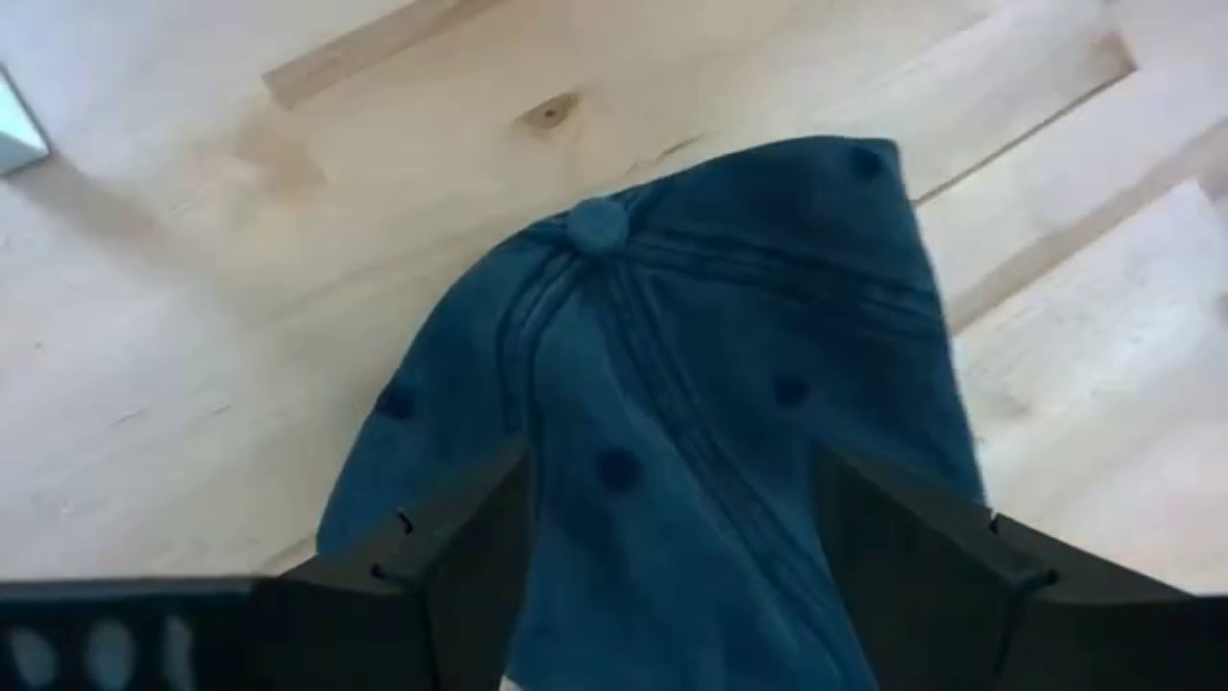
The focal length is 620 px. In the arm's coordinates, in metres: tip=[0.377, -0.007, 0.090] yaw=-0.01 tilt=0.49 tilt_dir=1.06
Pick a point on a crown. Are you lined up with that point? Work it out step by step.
Crown: pixel (653, 442)
Going straight down, the gripper lands at: (604, 440)
Error right in the image ≈ 0.014 m
Error up in the image ≈ -0.001 m
Image right, in the arm's axes = (cos(yaw), sin(yaw)) = (cos(-0.01), sin(-0.01)) = (1.000, -0.010)
Image up, in the arm's axes = (-sin(yaw), cos(yaw)) = (0.010, 1.000)
Move = error right · image right + error up · image up = 0.014 · (1.000, -0.010) + (-0.001) · (0.010, 1.000) = (0.014, -0.001) m
New position = tip + move = (0.377, -0.007) + (0.014, -0.001) = (0.391, -0.008) m
Distance to move = √(0.014² + (-0.001)²) = 0.014 m
Lined up (within 0.02 m)? 0.014 < 0.02, so yes
